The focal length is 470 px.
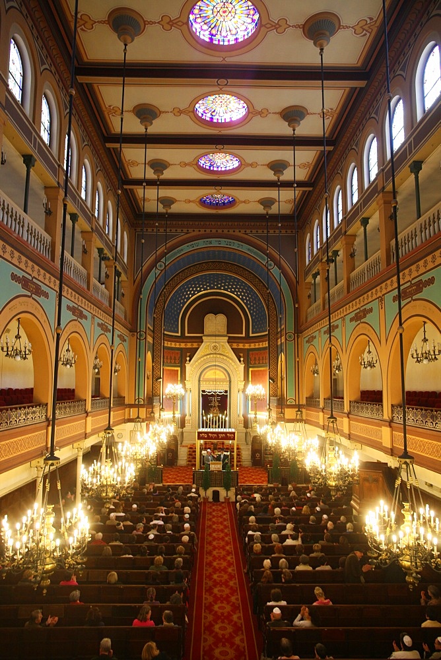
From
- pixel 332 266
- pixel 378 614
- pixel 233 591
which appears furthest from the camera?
pixel 332 266

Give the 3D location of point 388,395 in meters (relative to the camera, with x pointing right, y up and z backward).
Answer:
(4.47, -1.73, -12.48)

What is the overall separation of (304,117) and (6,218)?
10.5 metres

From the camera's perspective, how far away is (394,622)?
8492 millimetres

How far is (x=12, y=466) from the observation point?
9.32 meters

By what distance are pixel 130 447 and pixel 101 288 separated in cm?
673

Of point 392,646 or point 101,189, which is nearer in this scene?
point 392,646

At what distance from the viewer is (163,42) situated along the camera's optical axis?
40.0 feet

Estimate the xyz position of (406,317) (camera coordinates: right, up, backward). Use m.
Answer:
(4.41, 0.29, -11.11)

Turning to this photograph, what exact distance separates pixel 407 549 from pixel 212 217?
20.4m

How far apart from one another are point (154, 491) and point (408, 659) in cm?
1275

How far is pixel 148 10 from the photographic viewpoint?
36.7ft

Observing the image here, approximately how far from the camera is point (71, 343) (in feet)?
49.4

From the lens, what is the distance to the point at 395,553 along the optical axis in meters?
7.00

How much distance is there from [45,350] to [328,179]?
41.9 ft

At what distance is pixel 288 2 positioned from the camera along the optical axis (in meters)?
10.9

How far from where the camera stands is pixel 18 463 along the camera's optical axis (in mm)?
9641

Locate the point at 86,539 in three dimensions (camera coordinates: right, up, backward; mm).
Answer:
(-2252, -3531, -7895)

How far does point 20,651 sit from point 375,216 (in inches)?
590

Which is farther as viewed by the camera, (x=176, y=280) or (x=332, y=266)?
(x=176, y=280)

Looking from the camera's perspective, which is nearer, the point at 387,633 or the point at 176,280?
the point at 387,633

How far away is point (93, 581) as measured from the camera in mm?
10375

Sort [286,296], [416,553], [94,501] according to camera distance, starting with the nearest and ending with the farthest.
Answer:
[416,553] → [94,501] → [286,296]
